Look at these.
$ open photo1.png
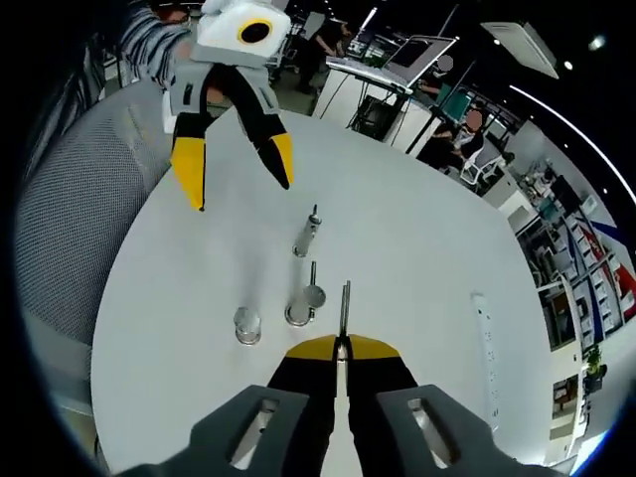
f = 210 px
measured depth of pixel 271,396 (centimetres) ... 5.2
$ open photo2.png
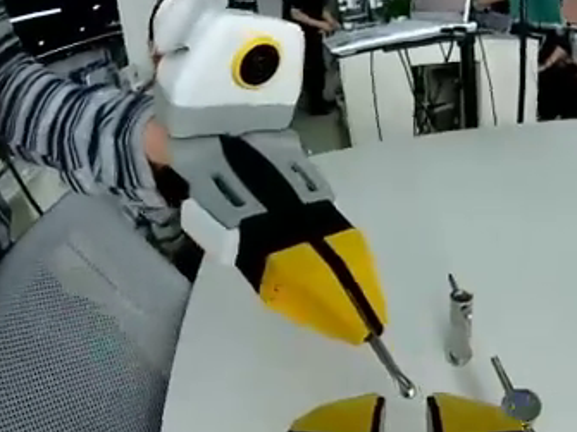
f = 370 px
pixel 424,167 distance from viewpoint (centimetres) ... 47.4
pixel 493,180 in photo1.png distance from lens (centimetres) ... 268.0
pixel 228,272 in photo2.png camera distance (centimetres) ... 38.9
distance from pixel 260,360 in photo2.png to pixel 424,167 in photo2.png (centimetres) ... 34.1
